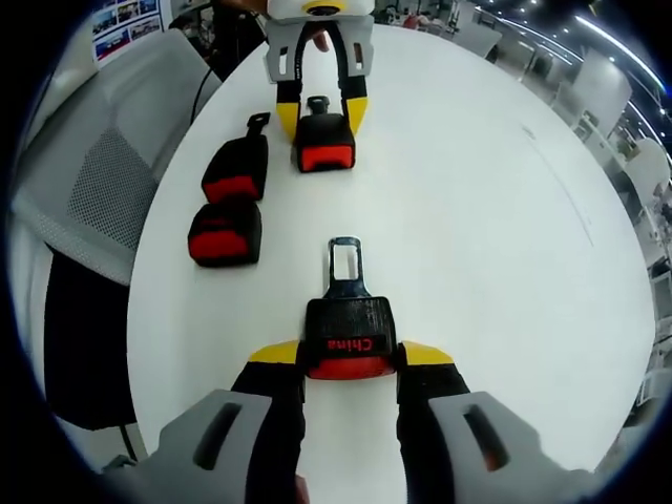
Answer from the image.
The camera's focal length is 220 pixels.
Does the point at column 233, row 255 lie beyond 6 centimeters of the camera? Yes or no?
Yes.
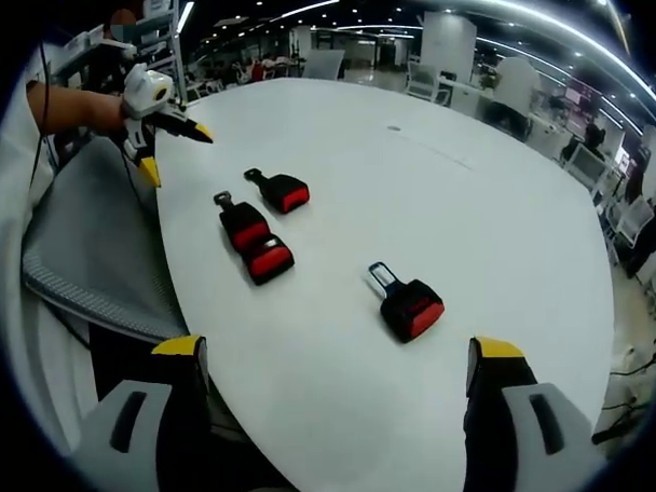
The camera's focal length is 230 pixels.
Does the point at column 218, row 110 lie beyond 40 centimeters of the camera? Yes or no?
Yes.
